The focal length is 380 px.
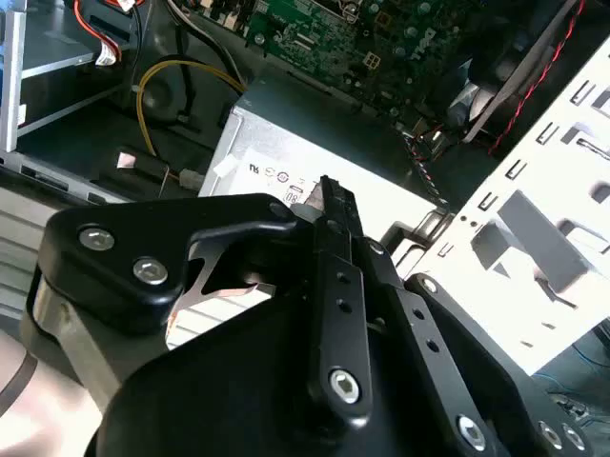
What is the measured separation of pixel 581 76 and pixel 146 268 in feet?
0.660

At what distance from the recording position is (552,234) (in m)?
0.312

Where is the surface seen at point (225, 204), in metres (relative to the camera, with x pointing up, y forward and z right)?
(0.006, 0.109, -0.023)

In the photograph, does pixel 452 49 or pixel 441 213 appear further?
pixel 452 49

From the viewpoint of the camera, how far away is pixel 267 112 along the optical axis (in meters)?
0.214

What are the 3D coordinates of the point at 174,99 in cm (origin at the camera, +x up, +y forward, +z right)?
(11.6, 34.7, -11.9)

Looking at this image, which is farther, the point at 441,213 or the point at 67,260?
the point at 441,213

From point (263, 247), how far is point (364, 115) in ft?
0.866

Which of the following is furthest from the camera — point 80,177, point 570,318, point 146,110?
point 570,318

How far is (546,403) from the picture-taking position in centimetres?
8.6

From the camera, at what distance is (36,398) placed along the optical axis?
0.407 m

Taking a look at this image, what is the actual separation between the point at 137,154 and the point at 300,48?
0.168m

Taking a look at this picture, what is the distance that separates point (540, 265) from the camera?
30.6cm

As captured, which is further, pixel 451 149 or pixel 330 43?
pixel 330 43

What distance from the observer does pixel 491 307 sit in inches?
18.71

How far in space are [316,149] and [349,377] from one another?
0.524 feet

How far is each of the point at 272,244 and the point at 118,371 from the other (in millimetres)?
55

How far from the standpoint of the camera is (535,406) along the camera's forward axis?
82mm

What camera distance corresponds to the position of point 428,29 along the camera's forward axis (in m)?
0.300

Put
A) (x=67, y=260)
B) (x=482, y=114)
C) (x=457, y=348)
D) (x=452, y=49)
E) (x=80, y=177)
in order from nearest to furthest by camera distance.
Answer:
(x=67, y=260), (x=457, y=348), (x=482, y=114), (x=80, y=177), (x=452, y=49)

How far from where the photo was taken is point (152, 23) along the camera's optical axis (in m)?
0.311

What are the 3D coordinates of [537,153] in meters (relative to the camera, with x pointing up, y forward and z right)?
(0.037, 0.191, 0.119)

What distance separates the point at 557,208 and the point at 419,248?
9.98 inches
